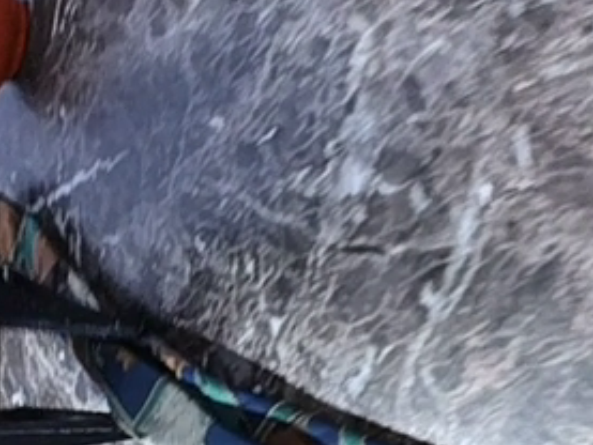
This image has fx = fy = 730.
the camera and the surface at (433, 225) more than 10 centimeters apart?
Yes

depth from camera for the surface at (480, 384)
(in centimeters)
15.1

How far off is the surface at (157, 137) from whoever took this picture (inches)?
10.8

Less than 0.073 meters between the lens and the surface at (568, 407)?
No

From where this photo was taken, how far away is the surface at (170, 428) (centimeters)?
23.5

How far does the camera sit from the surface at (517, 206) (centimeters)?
14.5

